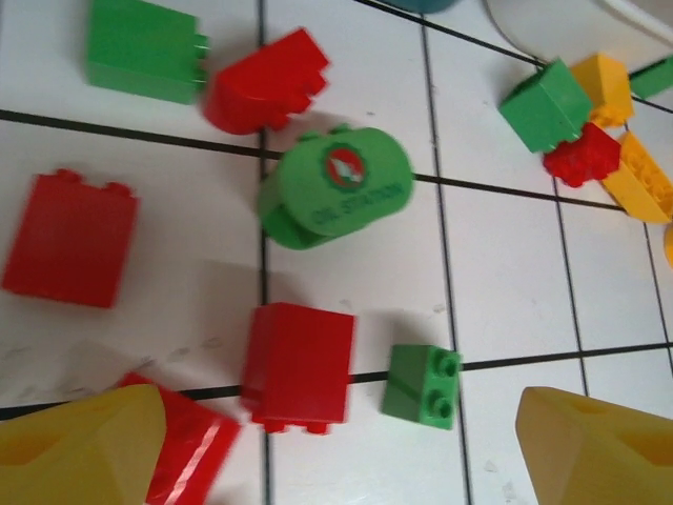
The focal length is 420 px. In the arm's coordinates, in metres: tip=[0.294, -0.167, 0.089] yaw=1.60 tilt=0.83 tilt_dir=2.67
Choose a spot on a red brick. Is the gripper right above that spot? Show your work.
Red brick: at (298, 365)
Spot straight below the gripper: (270, 390)
Error right in the image ≈ 0.009 m
Error up in the image ≈ 0.008 m
Image right, in the arm's axes = (cos(yaw), sin(yaw)) = (cos(1.60), sin(1.60)) = (-0.029, 1.000)
Image up, in the arm's axes = (-sin(yaw), cos(yaw)) = (-1.000, -0.029)
Move = error right * image right + error up * image up = 0.009 * (-0.029, 1.000) + 0.008 * (-1.000, -0.029) = (-0.008, 0.009) m
Target = tip + move = (0.294, -0.167) + (-0.008, 0.009) = (0.286, -0.158) m
Distance to move = sqrt((-0.008)^2 + 0.009^2) = 0.012 m
Lined up (within 0.02 m)? 0.012 < 0.02, so yes
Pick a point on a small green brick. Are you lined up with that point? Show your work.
Small green brick: at (422, 382)
Spot straight below the gripper: (270, 390)
Error right in the image ≈ 0.065 m
Error up in the image ≈ 0.001 m
Image right, in the arm's axes = (cos(yaw), sin(yaw)) = (cos(1.60), sin(1.60)) = (-0.029, 1.000)
Image up, in the arm's axes = (-sin(yaw), cos(yaw)) = (-1.000, -0.029)
Move = error right * image right + error up * image up = 0.065 * (-0.029, 1.000) + 0.001 * (-1.000, -0.029) = (-0.003, 0.065) m
Target = tip + move = (0.294, -0.167) + (-0.003, 0.065) = (0.291, -0.102) m
Distance to move = sqrt((-0.003)^2 + 0.065^2) = 0.065 m
Lined up (within 0.02 m)? 0.065 >= 0.02, so no
